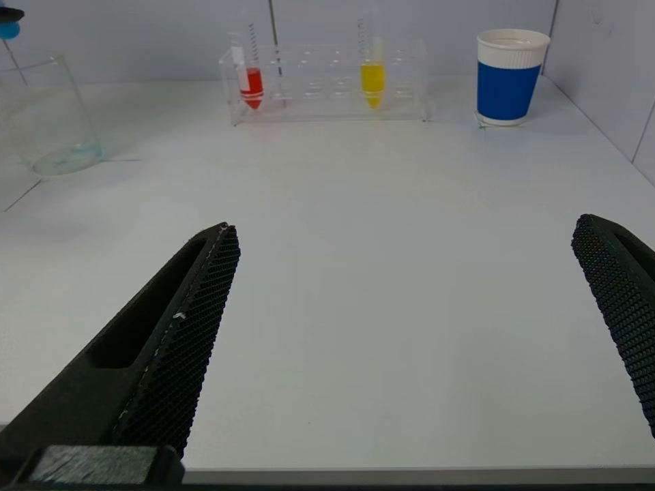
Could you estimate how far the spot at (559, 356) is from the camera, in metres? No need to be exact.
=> approx. 0.25 m
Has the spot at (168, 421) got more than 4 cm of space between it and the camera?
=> yes
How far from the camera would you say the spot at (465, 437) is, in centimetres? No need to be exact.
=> approx. 21 cm
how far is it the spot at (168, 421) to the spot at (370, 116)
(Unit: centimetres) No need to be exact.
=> approx. 50 cm
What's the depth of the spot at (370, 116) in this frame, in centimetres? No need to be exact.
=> approx. 54 cm
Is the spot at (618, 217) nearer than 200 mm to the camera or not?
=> no
